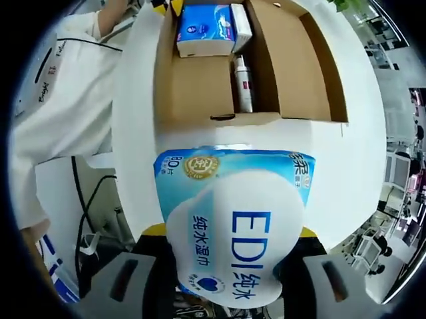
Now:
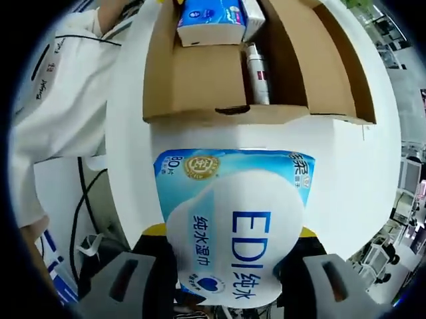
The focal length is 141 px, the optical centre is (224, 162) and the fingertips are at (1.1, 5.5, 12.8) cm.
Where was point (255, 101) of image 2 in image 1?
[240, 108]
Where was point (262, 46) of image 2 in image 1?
[248, 58]
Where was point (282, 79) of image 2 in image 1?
[263, 88]
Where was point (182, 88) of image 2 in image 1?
[180, 95]
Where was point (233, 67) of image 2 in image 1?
[224, 77]
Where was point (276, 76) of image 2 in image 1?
[258, 85]
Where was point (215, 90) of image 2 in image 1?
[208, 98]
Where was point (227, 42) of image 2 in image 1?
[219, 54]
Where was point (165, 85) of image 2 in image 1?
[165, 93]
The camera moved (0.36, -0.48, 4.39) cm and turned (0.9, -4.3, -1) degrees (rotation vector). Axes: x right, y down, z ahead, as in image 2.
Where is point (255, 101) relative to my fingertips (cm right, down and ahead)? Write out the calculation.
Same point in image 1: (240, 108)
Lens distortion: small
Without the rotation = (240, 108) rotated by (-0.9, 4.3, 1) degrees = (252, 110)
Disparity in y = 110 - 101 = 9 px, too small to triangulate
Depth by eye ≈ 17.3 cm
Right of the camera ≈ 4.1 cm
Down from the camera ≈ -8.2 cm
From the fingertips = (right, down, depth) - fingertips = (4.1, -8.2, 17.3) - (1.1, 5.5, 12.8) = (3.0, -13.7, 4.5) cm
If I closed now, would that point be between the fingertips? no
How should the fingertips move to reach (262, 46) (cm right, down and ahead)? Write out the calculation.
Same point in image 1: (248, 58)
Lens distortion: too large to triangulate
Depth by eye ≈ 15.8 cm
Right of the camera ≈ 5.9 cm
Down from the camera ≈ -18.2 cm
From the fingertips = (right, down, depth) - fingertips = (5.9, -18.2, 15.8) - (1.1, 5.5, 12.8) = (4.8, -23.7, 3.0) cm
If I closed now, would that point be between the fingertips? no
